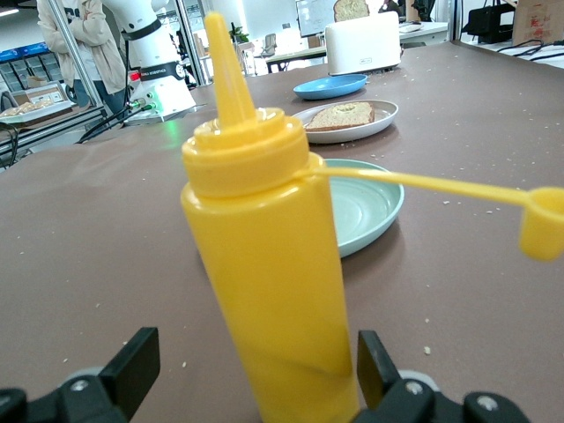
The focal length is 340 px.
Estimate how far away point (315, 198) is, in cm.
9.2
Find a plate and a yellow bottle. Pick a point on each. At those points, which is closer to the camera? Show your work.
Plate: pixel (367, 206), depth ≈ 33.6 cm
Yellow bottle: pixel (261, 219), depth ≈ 8.9 cm
Comparison: 8.9 < 33.6
Closer: yellow bottle
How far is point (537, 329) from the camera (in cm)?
19.4
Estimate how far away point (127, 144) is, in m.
0.808
